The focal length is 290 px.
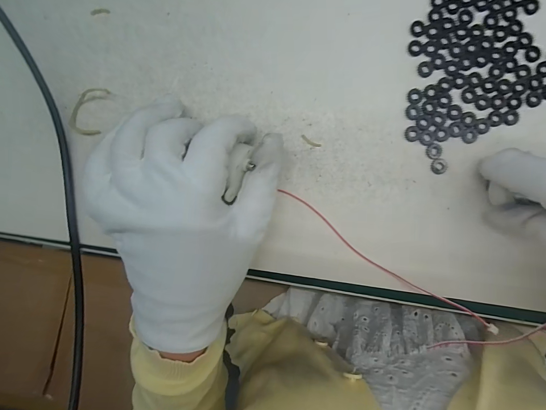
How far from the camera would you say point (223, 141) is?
16.4cm

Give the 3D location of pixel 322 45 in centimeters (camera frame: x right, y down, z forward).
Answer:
(3.4, -10.9, 20.2)

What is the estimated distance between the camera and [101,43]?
206 mm

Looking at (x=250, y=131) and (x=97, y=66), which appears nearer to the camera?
(x=250, y=131)

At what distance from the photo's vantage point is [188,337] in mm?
177

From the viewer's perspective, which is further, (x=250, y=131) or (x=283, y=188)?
(x=283, y=188)

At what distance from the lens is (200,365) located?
21.5 cm

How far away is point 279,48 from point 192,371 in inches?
9.24

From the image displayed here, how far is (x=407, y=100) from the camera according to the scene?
0.666 ft

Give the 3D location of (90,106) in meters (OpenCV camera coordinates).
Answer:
(-0.129, -0.069, 0.208)

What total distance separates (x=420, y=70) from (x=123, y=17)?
8.21 inches

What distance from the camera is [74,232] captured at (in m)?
0.21

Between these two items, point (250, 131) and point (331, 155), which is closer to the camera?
point (250, 131)

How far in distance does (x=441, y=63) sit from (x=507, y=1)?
2.33 inches

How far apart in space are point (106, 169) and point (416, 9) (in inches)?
8.92

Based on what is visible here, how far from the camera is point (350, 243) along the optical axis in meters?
0.20

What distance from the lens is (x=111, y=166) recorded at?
0.552 feet

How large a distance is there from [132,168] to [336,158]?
130mm

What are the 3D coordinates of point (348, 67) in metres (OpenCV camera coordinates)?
(0.052, -0.095, 0.203)

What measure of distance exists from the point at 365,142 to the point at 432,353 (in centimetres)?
17.5

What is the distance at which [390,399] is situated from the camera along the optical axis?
0.19 m
